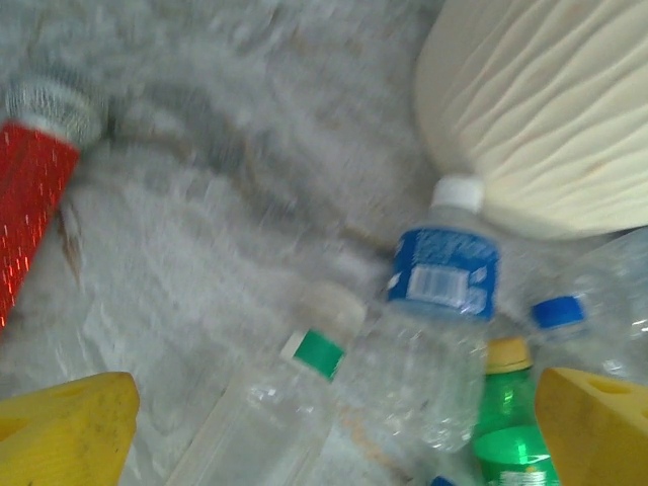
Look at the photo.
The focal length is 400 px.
- Need depth of pixel column 611, row 286 from the camera. No need to be exact.
- 10 inches
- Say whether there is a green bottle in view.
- Yes, there is.
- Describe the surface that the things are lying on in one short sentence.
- They are on a mottled grey surface with some brownish stains.
- What's the spatial distance between the blue-labelled bottle near column 441, row 272 and pixel column 169, row 393? No need to be exact.
- 7 inches
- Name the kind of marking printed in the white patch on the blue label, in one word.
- Barcode
- What distance is the blue-labelled bottle near column 441, row 272 from the camera at? No need to be exact.
- 9 inches
